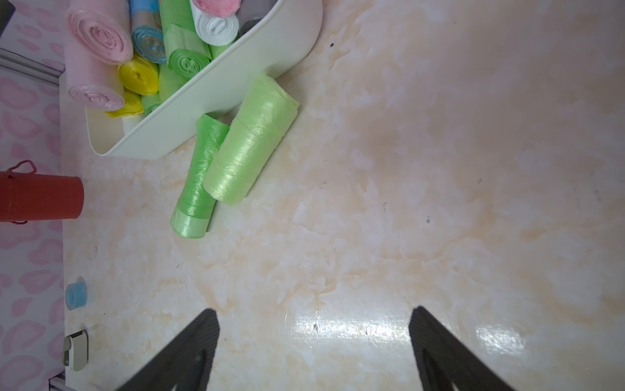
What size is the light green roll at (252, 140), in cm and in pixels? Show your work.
Real span ≈ 13.2 cm
Endpoints: (223, 201), (280, 86)
Span in pixels = √((280 - 223)² + (201 - 86)²) = 128 px
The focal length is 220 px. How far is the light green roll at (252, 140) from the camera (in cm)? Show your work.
Depth = focal length · real span / span in pixels = 220 · 13.2 / 128 = 22.7 cm
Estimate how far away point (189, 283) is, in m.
0.332
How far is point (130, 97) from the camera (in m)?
0.308
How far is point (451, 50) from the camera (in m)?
0.193
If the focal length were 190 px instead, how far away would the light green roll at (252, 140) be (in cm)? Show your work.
Depth = focal length · real span / span in pixels = 190 · 13.2 / 128 = 19.6 cm
